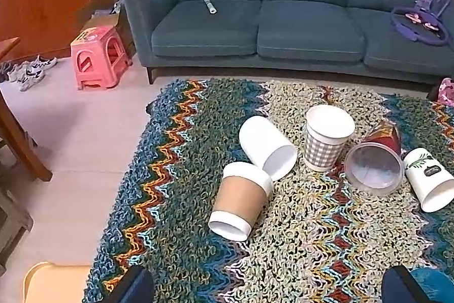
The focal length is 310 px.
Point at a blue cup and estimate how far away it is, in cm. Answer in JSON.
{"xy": [442, 292], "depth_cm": 25.8}
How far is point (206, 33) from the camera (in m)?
1.459
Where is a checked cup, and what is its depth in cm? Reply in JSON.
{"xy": [327, 140], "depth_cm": 42.0}
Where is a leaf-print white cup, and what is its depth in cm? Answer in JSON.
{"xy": [431, 180], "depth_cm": 40.3}
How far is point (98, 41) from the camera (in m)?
1.511
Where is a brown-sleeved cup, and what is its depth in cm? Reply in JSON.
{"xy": [241, 201], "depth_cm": 37.5}
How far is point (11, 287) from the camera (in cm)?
92.8
